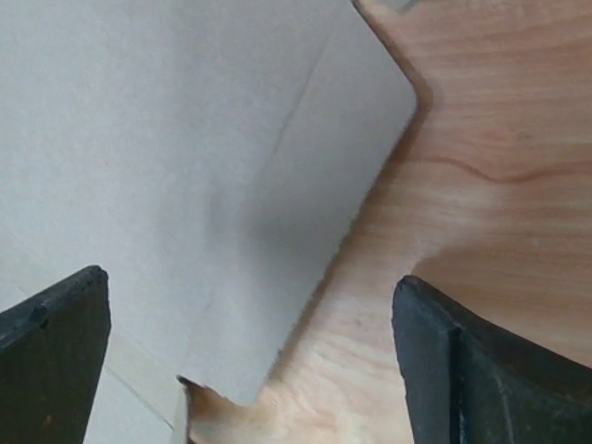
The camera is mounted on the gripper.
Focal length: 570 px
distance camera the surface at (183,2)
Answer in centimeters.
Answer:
16.3 centimeters.
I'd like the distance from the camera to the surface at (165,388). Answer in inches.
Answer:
8.0 inches.
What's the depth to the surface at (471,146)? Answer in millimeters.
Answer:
136 millimeters.
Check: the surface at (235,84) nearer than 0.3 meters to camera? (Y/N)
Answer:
Y.
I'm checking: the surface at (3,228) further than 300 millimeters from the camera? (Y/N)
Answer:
N.
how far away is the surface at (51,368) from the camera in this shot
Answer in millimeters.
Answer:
109 millimeters.
